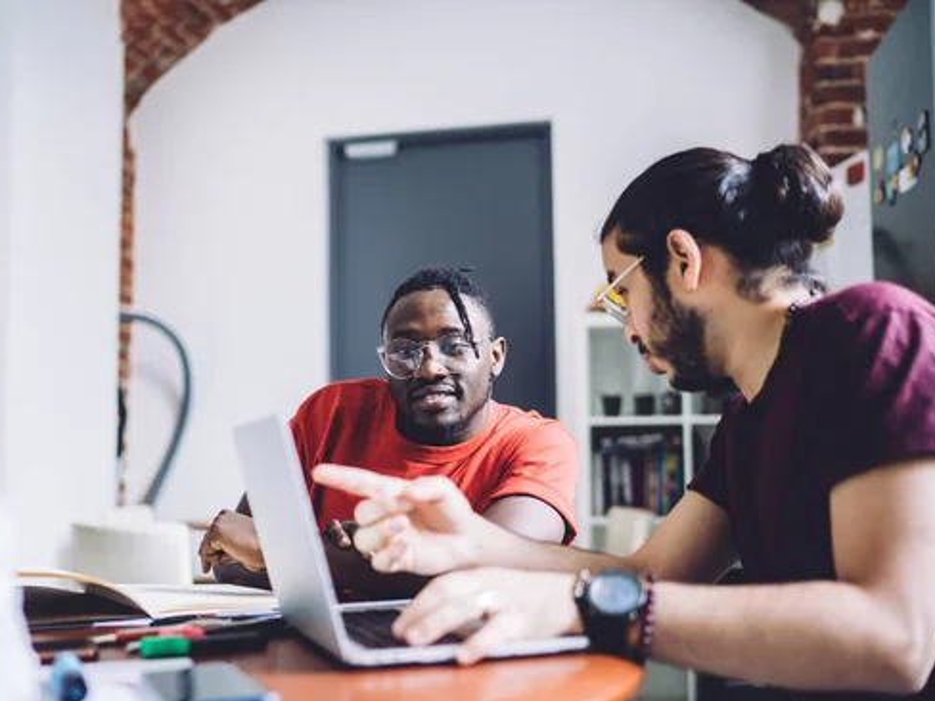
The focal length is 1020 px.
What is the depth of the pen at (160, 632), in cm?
115.7
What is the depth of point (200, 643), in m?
1.081
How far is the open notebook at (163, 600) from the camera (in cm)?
131.6
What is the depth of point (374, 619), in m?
1.026
